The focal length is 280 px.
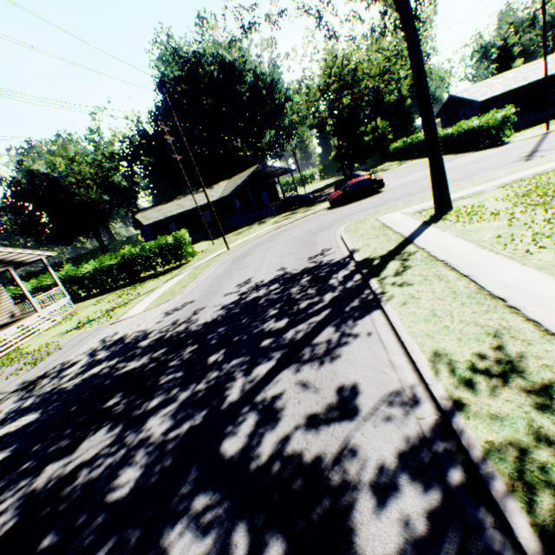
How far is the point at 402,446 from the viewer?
146 inches

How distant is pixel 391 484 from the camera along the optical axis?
334 centimetres

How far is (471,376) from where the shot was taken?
420 centimetres

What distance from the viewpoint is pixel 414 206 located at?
1498 cm

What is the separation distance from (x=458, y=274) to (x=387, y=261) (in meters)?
2.53

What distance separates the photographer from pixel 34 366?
39.4 feet

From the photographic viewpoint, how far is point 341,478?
11.8 ft

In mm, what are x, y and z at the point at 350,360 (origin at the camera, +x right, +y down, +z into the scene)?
(1483, 1676, 5617)

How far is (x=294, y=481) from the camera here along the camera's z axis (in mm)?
3754

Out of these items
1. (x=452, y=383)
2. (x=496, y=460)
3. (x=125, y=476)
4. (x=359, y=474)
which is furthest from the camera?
(x=125, y=476)

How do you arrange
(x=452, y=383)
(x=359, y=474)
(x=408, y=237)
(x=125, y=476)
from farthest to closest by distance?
(x=408, y=237) → (x=125, y=476) → (x=452, y=383) → (x=359, y=474)

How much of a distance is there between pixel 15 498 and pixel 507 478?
7.95 metres

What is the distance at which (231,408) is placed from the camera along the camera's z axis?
18.0 feet

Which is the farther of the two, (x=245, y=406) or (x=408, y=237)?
(x=408, y=237)

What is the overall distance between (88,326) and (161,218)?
22203 mm

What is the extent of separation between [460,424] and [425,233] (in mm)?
8517

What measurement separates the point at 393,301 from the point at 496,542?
477 cm

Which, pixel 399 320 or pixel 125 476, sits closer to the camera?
pixel 125 476

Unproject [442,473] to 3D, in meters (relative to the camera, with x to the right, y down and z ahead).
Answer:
(1.95, 2.31, 3.27)

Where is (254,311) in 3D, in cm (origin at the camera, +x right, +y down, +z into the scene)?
(-79, 117, 950)

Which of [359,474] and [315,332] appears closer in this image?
[359,474]

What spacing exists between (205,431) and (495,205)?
43.1 ft

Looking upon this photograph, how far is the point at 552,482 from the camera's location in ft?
9.10
